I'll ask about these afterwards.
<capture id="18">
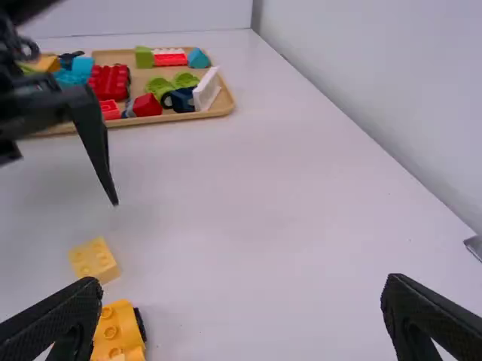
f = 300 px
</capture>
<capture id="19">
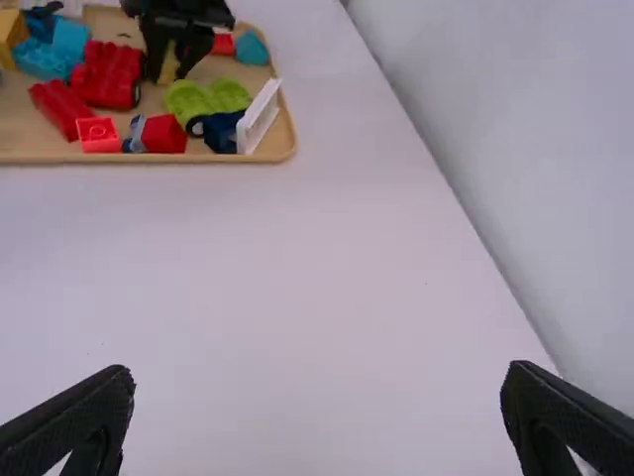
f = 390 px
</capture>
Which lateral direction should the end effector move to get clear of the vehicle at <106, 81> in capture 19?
right
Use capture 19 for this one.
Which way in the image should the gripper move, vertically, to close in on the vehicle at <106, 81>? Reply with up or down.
up
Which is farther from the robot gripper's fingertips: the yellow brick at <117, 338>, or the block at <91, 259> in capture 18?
block
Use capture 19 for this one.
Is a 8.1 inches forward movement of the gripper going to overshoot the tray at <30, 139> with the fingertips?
no
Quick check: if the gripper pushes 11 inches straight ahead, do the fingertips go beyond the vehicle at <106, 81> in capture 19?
no
